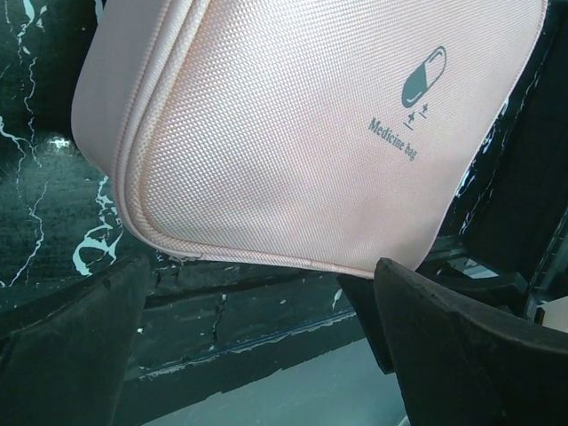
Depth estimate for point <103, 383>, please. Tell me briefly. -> The distance from the camera to point <103, 383> is 10.6 centimetres.
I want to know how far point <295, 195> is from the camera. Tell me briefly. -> The distance between the lens and point <295, 195> is 17.8 centimetres.
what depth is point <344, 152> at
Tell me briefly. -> From where the picture was taken, point <344, 152> is about 18.7 centimetres away.
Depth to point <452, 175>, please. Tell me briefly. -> The z-distance from the camera to point <452, 175> is 27.0 centimetres.
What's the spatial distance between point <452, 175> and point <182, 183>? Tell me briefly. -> The Euclidean distance from point <452, 175> to point <182, 183> measures 20.2 centimetres.
